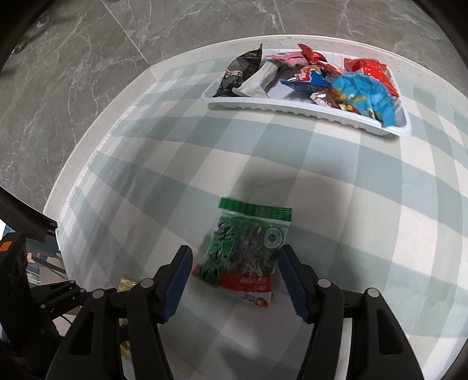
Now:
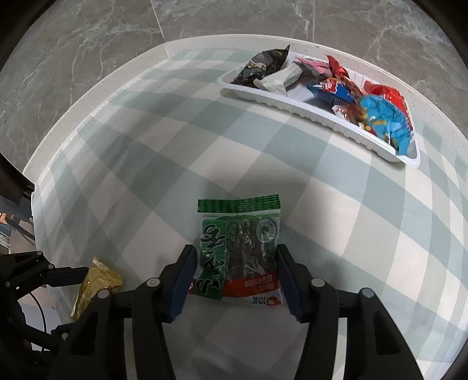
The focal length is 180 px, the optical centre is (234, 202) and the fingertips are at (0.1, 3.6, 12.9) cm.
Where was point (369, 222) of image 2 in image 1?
[366, 202]
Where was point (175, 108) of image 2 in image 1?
[170, 130]
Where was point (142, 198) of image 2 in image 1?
[154, 218]
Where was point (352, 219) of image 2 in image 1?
[346, 203]
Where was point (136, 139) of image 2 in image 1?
[141, 165]
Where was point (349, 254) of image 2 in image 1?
[347, 238]
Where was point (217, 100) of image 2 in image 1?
[206, 114]
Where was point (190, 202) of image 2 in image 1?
[195, 214]
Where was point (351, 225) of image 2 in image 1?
[345, 208]
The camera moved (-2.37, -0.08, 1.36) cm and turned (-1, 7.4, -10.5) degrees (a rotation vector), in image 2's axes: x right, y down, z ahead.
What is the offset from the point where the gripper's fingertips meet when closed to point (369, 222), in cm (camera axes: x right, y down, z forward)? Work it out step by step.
Same point in image 1: (366, 202)
Lens distortion: too large to triangulate
Estimated depth ≈ 12.2 cm
Right of the camera ≈ 11.6 cm
Down from the camera ≈ 1.7 cm
From the fingertips = (right, down, depth) - fingertips = (11.6, 1.7, 12.2) - (0.1, 3.6, 12.9) = (11.5, -1.9, -0.7) cm
Would closing now pinch that exact spot? no
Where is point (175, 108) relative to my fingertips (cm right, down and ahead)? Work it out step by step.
Same point in image 1: (170, 130)
Lens distortion: too large to triangulate
Estimated depth ≈ 22.7 cm
Right of the camera ≈ -8.7 cm
Down from the camera ≈ -13.7 cm
From the fingertips = (right, down, depth) - fingertips = (-8.7, -13.7, 22.7) - (0.1, 3.6, 12.9) = (-8.8, -17.3, 9.8) cm
Would closing now pinch that exact spot? no
